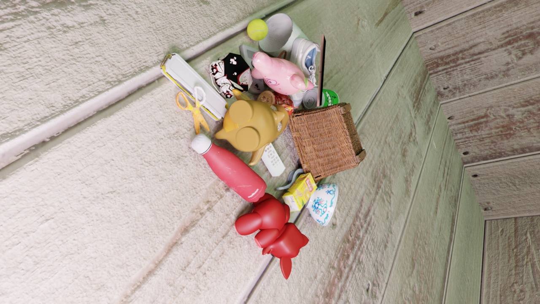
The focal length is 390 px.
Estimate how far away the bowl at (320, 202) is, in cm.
124.9
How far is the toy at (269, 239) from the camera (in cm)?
103.2
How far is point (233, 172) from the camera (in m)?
0.942
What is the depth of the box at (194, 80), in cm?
98.1
